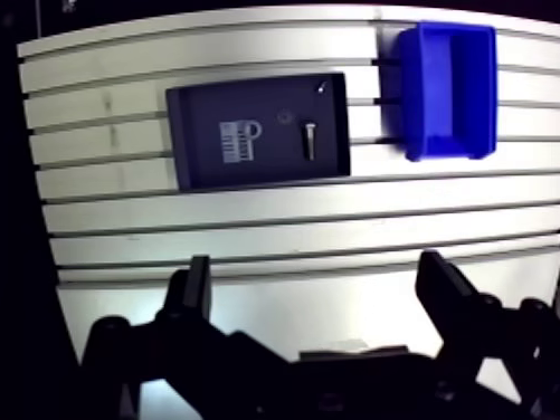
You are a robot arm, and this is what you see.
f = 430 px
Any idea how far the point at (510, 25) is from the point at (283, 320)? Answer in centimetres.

52.9 centimetres

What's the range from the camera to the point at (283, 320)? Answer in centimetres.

59.5 centimetres

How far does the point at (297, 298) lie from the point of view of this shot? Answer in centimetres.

58.6 centimetres

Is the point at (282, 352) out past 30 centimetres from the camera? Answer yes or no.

yes

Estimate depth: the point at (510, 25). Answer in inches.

19.4 inches

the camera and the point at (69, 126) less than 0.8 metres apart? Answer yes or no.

yes

